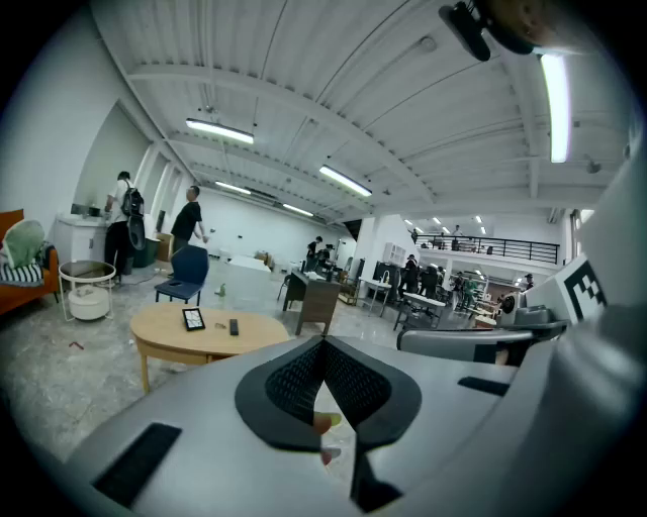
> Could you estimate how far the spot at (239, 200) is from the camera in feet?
16.3
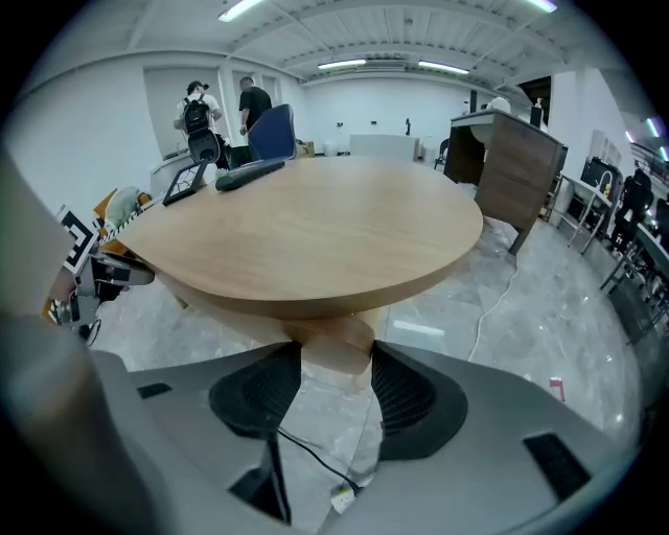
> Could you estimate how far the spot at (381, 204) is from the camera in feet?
0.4
